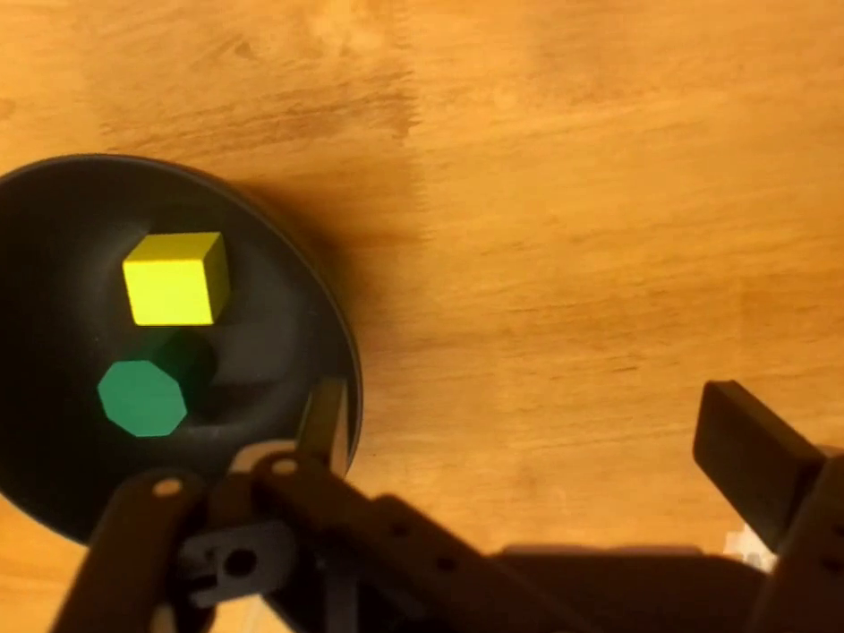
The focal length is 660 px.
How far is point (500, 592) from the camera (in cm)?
7.7
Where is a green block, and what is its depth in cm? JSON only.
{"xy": [142, 400], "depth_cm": 28.1}
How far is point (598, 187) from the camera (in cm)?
27.4
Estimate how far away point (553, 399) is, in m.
0.31
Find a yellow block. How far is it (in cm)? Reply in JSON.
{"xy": [172, 291], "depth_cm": 26.9}
